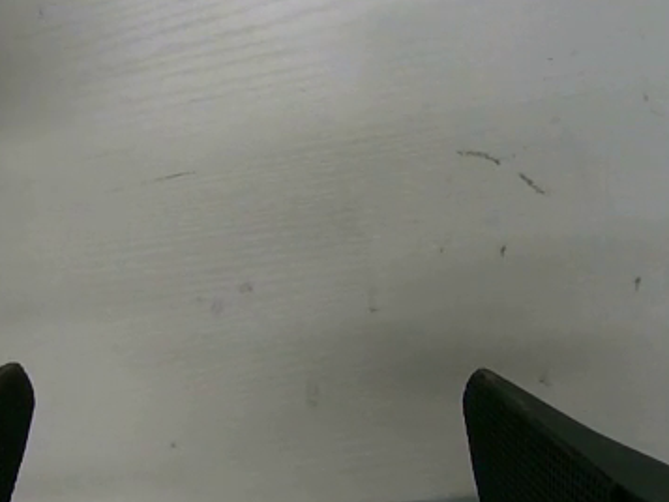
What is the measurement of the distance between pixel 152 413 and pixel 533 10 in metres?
0.216

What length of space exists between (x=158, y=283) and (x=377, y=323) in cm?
9.0

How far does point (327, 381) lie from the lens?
299 millimetres

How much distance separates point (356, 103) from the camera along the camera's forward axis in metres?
0.270

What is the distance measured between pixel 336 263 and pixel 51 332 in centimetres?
12.6

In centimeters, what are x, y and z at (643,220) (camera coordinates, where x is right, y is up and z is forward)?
(11.1, 1.1, 27.4)

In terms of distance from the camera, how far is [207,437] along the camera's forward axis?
31.1cm

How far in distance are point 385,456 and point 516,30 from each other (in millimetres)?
172

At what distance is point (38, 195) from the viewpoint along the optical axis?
288 millimetres

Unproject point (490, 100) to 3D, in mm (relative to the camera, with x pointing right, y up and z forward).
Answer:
(54, 53, 267)

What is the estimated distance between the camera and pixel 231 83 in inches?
10.70

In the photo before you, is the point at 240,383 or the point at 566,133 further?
the point at 240,383

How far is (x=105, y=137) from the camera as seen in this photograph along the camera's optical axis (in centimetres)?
28.0

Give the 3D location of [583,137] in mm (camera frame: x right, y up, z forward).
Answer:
(87, 39, 268)

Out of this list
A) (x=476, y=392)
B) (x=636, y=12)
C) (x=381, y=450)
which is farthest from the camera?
(x=381, y=450)

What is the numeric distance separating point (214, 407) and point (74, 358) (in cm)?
6.4

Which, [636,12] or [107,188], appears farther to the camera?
[107,188]

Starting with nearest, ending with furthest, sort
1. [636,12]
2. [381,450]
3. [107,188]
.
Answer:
[636,12], [107,188], [381,450]

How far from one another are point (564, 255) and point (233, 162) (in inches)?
5.05

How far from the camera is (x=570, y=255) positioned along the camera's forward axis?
0.279 meters

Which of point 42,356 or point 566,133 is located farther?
point 42,356

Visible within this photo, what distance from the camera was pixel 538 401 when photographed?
12.3cm

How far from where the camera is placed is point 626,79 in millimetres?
262
